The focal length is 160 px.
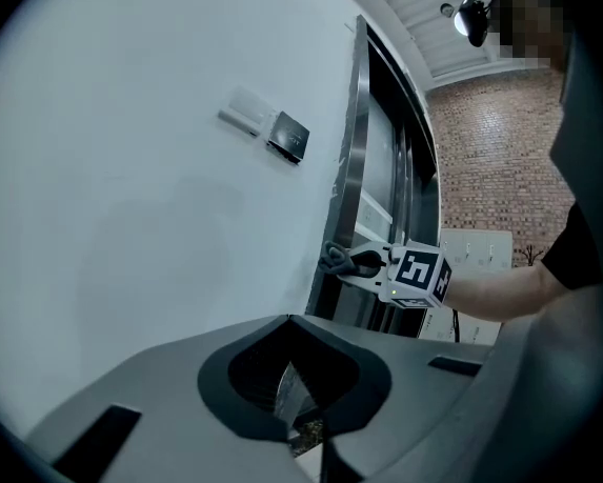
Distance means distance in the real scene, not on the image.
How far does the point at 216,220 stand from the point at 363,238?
0.76m

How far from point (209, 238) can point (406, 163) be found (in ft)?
5.24

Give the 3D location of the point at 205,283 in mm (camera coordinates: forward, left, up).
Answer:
(224, 149, -69)

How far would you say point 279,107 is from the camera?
10.72 inches

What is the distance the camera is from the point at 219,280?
238 millimetres

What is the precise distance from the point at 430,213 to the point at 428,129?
110.9 centimetres

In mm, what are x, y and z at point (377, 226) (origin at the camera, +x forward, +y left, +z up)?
(920, -461, 85)

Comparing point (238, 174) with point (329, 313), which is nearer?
point (238, 174)

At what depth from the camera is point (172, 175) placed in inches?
7.07

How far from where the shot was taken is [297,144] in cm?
30.0

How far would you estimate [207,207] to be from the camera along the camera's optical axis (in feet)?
0.72

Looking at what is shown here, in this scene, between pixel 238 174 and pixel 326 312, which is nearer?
pixel 238 174

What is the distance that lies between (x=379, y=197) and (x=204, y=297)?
40.20 inches

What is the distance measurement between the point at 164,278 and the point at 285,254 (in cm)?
21.1

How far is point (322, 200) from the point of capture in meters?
0.36

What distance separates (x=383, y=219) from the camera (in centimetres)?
97.2

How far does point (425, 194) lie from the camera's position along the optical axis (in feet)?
5.51

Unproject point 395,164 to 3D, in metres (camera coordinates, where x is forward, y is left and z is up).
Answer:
(1.097, -0.759, 0.603)

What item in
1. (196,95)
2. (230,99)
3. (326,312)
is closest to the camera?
(196,95)

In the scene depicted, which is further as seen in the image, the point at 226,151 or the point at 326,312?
the point at 326,312

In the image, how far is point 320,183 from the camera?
0.35 m

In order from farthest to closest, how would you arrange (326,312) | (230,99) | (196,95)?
(326,312), (230,99), (196,95)

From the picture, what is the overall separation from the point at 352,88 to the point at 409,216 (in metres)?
1.08
